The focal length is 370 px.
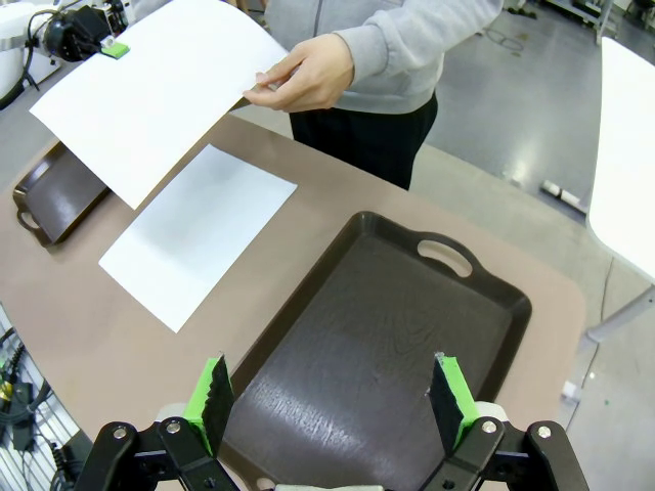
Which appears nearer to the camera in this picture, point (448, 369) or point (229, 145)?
point (448, 369)

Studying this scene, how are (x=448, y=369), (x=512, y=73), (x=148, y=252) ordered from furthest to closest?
(x=512, y=73) > (x=148, y=252) > (x=448, y=369)

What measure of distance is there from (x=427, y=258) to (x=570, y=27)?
416.2 centimetres

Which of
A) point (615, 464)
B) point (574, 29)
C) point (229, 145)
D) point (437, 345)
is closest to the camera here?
point (437, 345)

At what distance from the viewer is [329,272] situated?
50.8cm

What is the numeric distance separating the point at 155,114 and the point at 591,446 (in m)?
1.736

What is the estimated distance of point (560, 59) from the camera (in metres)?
2.416

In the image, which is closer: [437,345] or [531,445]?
[531,445]

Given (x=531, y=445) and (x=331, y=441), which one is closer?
(x=531, y=445)

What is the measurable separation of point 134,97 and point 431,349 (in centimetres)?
48.3

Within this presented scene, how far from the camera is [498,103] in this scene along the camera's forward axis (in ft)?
6.793

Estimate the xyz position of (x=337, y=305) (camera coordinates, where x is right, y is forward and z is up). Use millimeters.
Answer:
(9, 486, -66)

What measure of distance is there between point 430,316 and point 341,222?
0.194 meters

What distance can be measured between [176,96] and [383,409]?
45.4cm

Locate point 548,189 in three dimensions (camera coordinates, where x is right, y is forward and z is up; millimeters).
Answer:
(1151, 1701, 346)

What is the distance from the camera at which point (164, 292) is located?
510mm

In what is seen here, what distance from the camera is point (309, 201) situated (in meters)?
0.579

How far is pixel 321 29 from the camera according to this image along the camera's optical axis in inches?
21.59

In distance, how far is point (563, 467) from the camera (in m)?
0.067

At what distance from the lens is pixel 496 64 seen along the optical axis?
2.308m

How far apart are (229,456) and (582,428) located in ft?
4.735

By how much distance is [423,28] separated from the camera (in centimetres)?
41.2

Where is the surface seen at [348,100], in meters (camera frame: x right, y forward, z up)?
(0.036, 0.685, 0.304)
